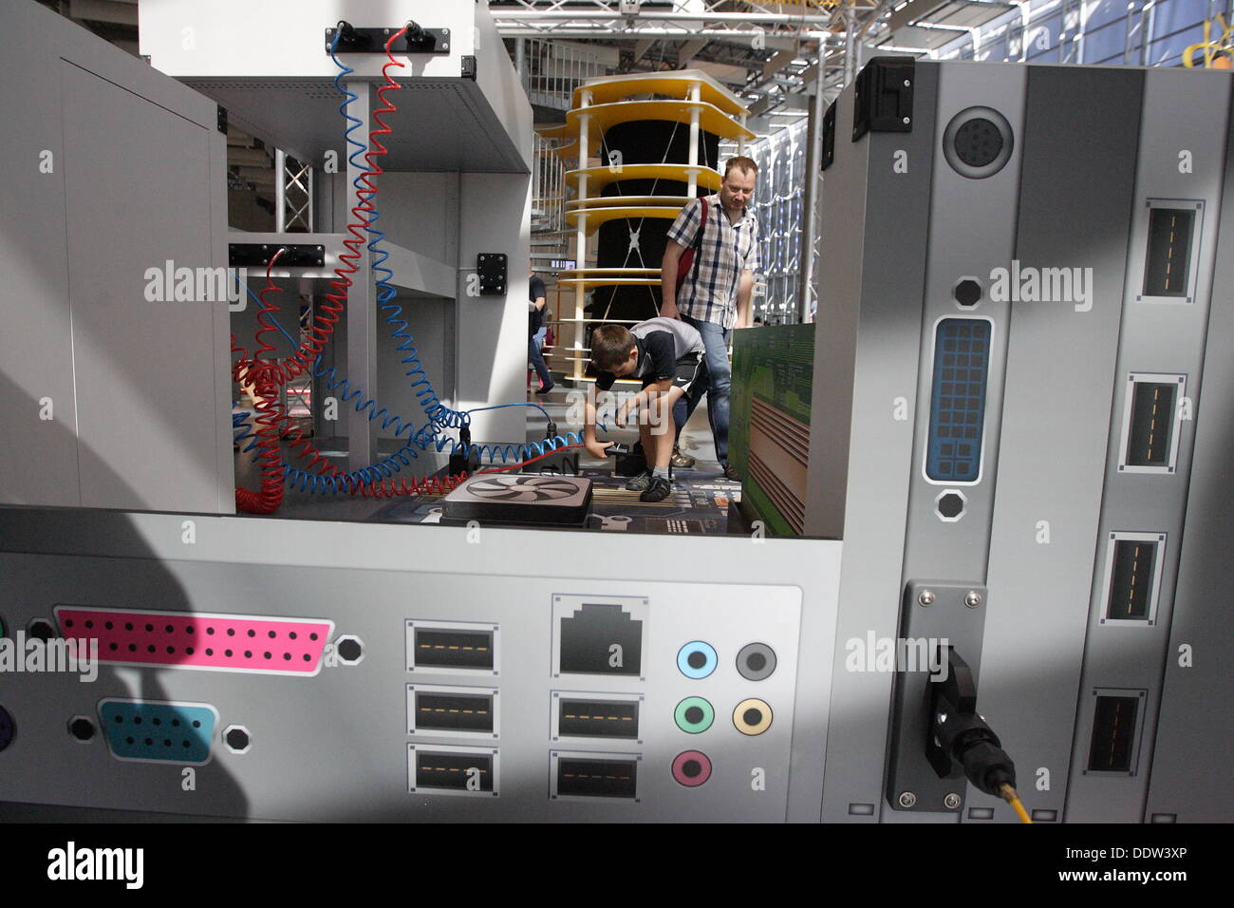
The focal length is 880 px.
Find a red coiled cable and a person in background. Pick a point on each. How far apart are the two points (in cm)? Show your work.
Red coiled cable: pixel (350, 241), depth ≈ 324.0 cm
Person in background: pixel (715, 286), depth ≈ 454.6 cm
Difference in the image plane ≈ 149.0 cm
Depth difference = 454.6 - 324.0 = 130.6 cm
Straight-line distance = √(difference in the image plane² + depth difference²) = √(149.0² + 130.6²) = 198.1 cm
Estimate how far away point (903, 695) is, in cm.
111.3
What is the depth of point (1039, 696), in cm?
110.7
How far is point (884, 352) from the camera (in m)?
1.079
